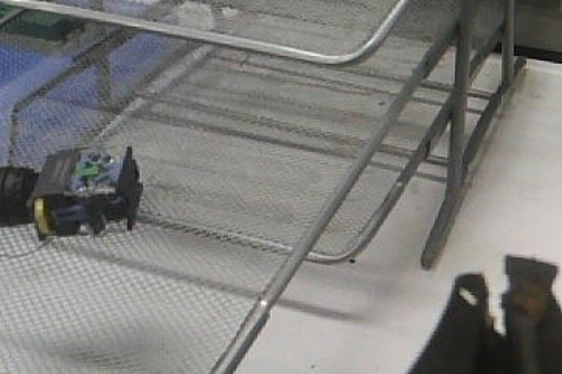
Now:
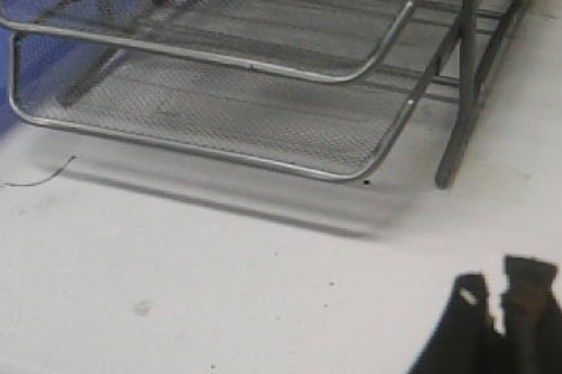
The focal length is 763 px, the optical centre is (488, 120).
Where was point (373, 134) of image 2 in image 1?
[361, 214]
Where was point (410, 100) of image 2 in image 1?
[400, 181]
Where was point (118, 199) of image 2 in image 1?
[104, 272]
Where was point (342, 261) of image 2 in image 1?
[325, 342]
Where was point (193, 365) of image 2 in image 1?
out of view
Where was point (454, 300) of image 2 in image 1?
on the gripper
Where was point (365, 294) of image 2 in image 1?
out of view
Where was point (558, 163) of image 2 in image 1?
[542, 246]
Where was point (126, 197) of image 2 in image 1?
[112, 271]
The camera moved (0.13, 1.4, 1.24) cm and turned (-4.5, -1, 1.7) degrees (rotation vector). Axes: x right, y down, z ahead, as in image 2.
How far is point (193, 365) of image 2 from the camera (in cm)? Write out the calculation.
Match in image 1: out of view, so can't triangulate
Depth ≈ 37.7 cm
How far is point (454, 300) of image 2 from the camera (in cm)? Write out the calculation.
Match in image 1: it moves with the camera, so can't triangulate
Depth ≈ 10.2 cm
